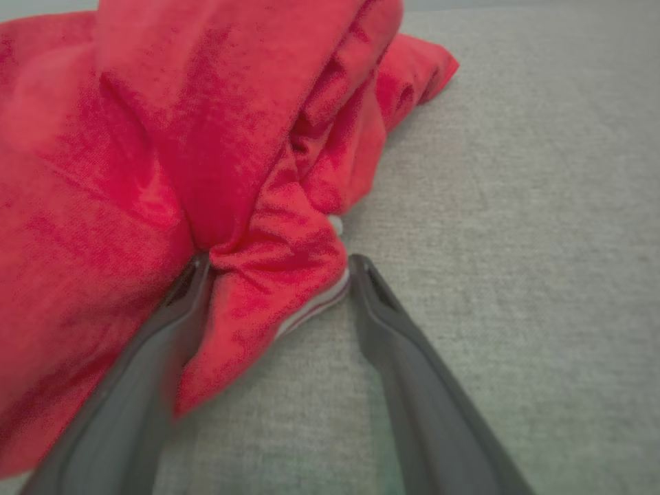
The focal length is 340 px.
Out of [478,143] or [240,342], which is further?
[478,143]

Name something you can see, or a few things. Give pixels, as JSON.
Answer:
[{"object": "garment", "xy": [52, 172]}]

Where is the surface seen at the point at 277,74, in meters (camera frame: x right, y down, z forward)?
(-0.013, -0.043, 0.081)

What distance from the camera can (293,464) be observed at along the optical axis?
82mm

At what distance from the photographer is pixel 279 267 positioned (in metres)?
0.093

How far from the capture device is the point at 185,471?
0.080 m

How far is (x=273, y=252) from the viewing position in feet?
0.299

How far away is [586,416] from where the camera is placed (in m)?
0.089

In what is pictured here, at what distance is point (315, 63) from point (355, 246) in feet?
0.190

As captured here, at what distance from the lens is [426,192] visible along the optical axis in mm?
131

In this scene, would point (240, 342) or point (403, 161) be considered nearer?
point (240, 342)

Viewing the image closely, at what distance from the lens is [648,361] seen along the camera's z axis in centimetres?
9.6

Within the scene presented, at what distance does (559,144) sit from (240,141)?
132mm

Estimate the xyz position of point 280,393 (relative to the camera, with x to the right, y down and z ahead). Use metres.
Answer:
(-0.013, 0.040, 0.091)

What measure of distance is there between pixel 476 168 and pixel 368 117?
5.2 cm

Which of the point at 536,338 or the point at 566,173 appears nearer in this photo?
the point at 536,338

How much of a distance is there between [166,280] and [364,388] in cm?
6.1

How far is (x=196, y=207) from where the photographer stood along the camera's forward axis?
3.57 inches
